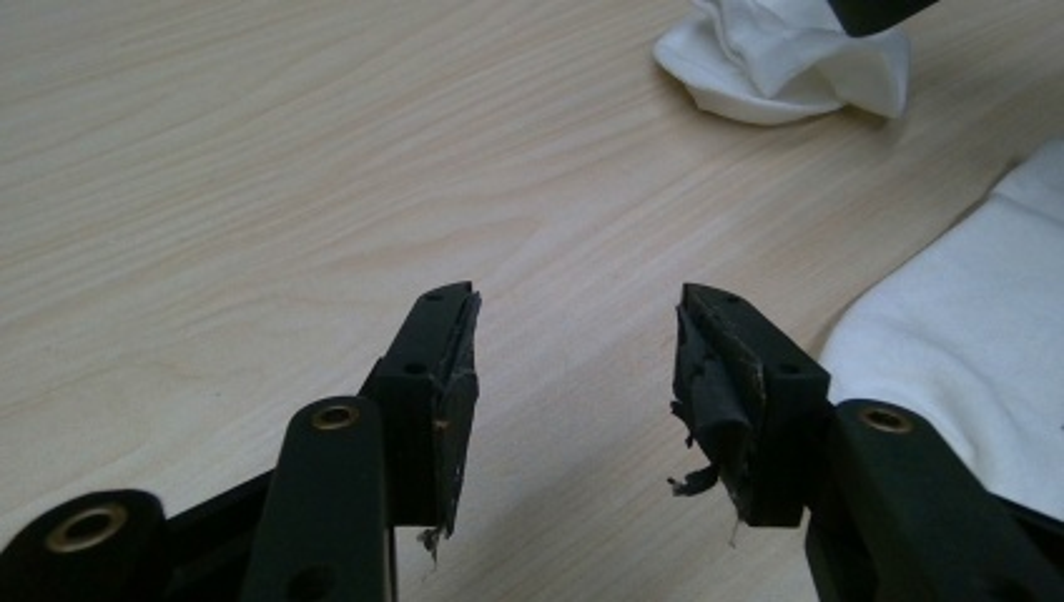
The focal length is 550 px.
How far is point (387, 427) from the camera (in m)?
0.074
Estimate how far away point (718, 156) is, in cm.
20.0
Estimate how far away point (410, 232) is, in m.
0.180
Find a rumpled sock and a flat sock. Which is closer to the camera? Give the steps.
Rumpled sock: at (784, 61), depth: about 19.3 cm
Flat sock: at (969, 364), depth: about 15.2 cm
Depths: 15.2 < 19.3
Answer: flat sock
